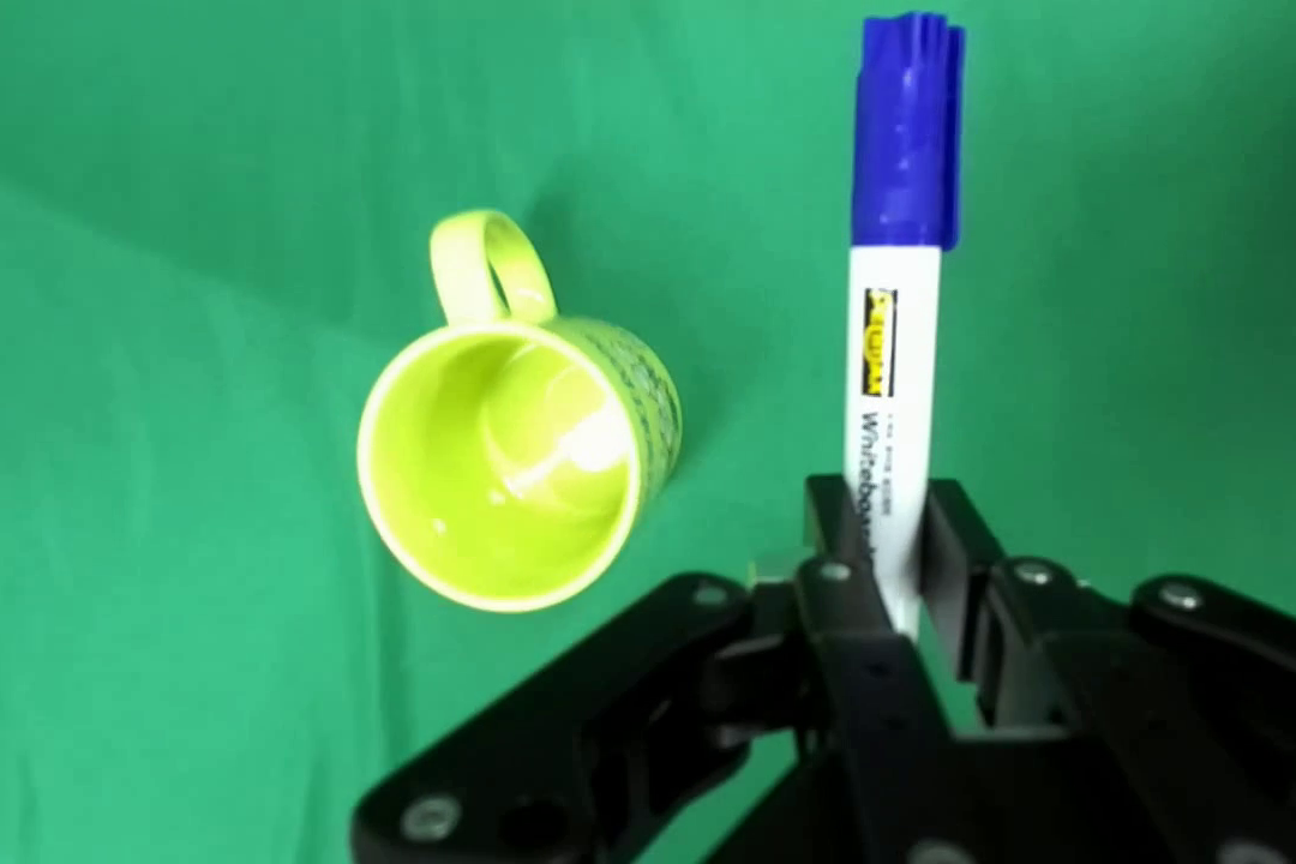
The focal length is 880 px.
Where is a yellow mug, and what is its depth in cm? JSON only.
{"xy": [520, 430], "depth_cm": 34.6}
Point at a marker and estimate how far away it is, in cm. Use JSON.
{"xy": [915, 46], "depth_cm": 14.6}
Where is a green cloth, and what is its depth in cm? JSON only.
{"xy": [1213, 415], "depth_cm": 32.8}
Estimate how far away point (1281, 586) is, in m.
0.338
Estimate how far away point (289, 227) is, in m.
0.349
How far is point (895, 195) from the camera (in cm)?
15.0
